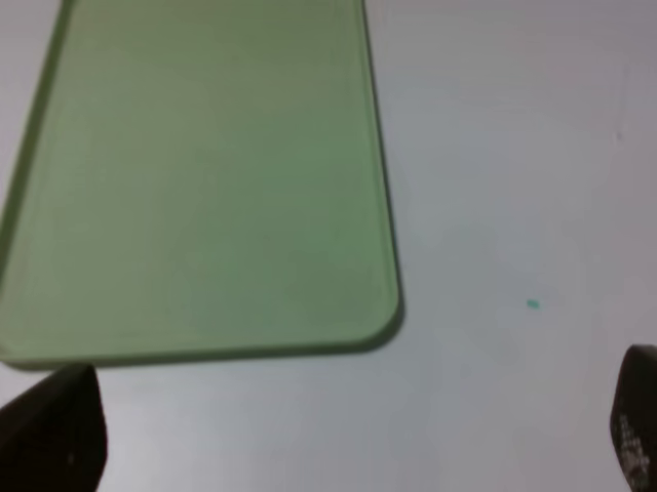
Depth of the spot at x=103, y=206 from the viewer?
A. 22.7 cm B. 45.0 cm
B
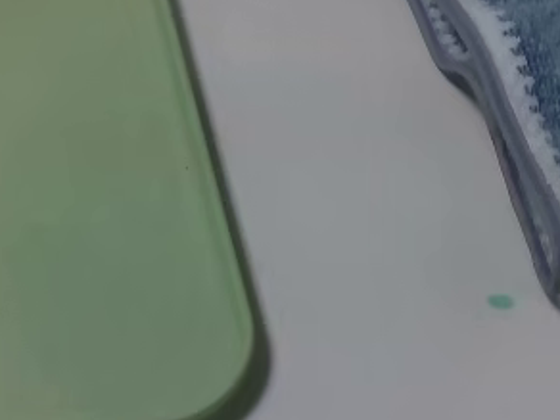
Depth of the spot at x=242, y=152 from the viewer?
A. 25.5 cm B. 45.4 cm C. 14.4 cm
B
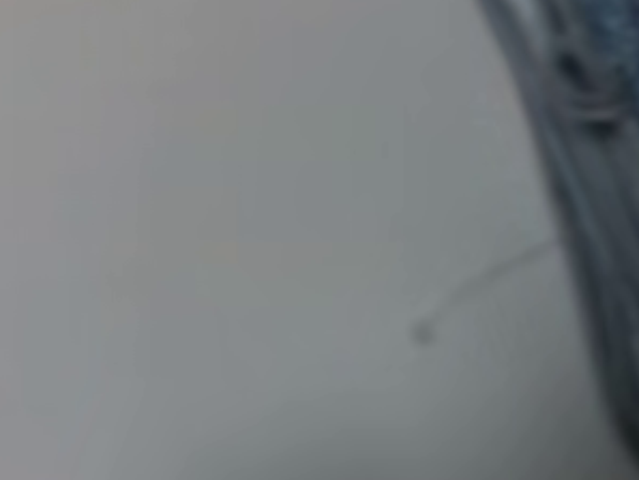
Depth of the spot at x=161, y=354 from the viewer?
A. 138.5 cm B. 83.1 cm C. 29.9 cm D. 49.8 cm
C
